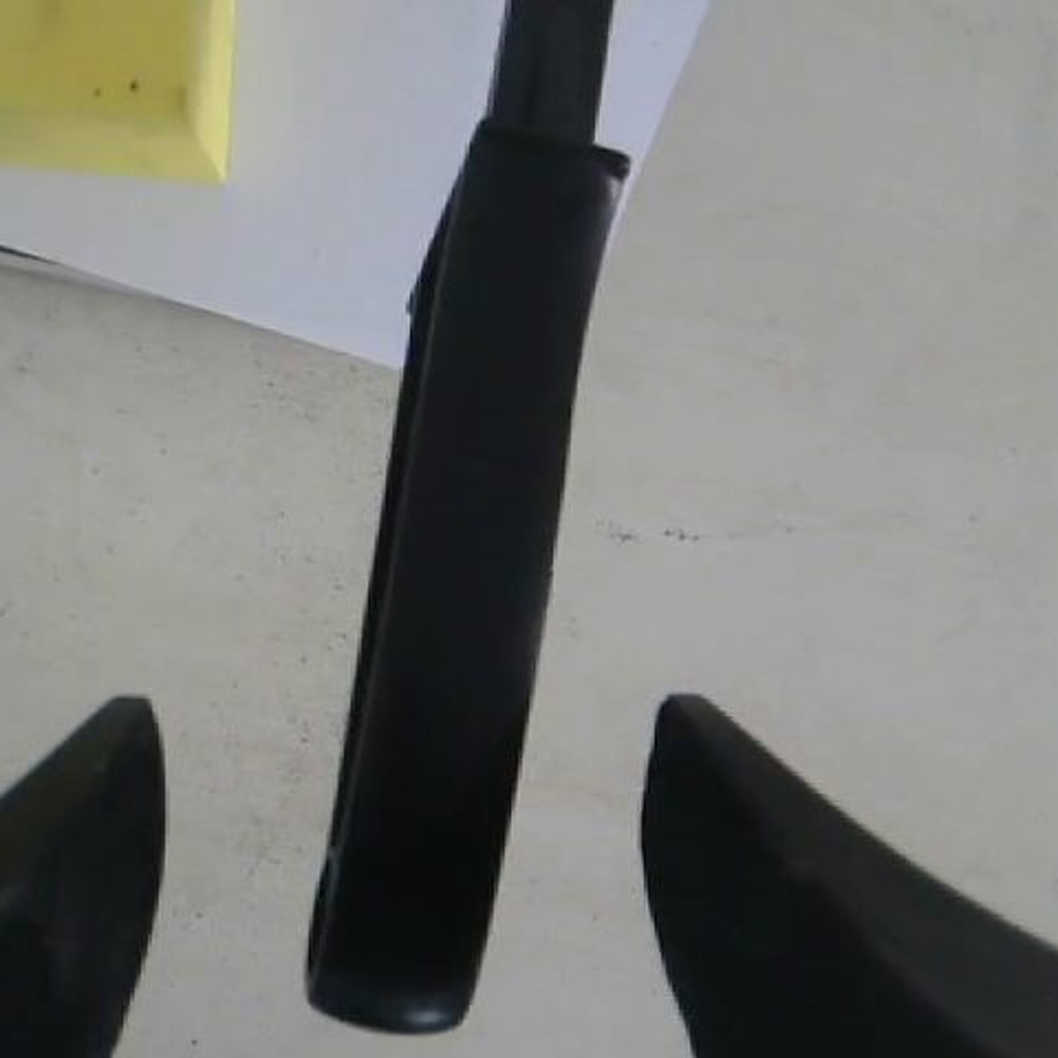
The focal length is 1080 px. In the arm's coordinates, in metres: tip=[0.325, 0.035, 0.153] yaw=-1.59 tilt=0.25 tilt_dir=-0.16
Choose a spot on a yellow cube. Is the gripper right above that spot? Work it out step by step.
Yellow cube: pixel (91, 87)
Spot straight below the gripper: (408, 771)
Gap right in the image ≈ -0.049 m
Gap up in the image ≈ 0.087 m
Image right, in the arm's axes = (cos(yaw), sin(yaw)) = (cos(-1.59), sin(-1.59)) = (-0.019, -1.000)
Image up, in the arm's axes = (-sin(yaw), cos(yaw)) = (1.000, -0.019)
Move = gap right × image right + gap up × image up = -0.049 × (-0.019, -1.000) + 0.087 × (1.000, -0.019) = (0.088, 0.047) m
Target = tip + move = (0.325, 0.035) + (0.088, 0.047) = (0.413, 0.082) m
Distance to move = √(0.088² + 0.047²) = 0.100 m
Lined up (within 0.02 m)? 0.100 ≥ 0.02, so no
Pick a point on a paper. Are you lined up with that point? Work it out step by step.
Paper: pixel (360, 93)
Spot straight below the gripper: (408, 771)
Gap right in the image ≈ -0.006 m
Gap up in the image ≈ 0.102 m
Image right, in the arm's axes = (cos(yaw), sin(yaw)) = (cos(-1.59), sin(-1.59)) = (-0.019, -1.000)
Image up, in the arm's axes = (-sin(yaw), cos(yaw)) = (1.000, -0.019)
Move = gap right × image right + gap up × image up = -0.006 × (-0.019, -1.000) + 0.102 × (1.000, -0.019) = (0.102, 0.004) m
Target = tip + move = (0.325, 0.035) + (0.102, 0.004) = (0.427, 0.039) m
Distance to move = √(0.102² + 0.004²) = 0.102 m
Lined up (within 0.02 m)? 0.102 ≥ 0.02, so no
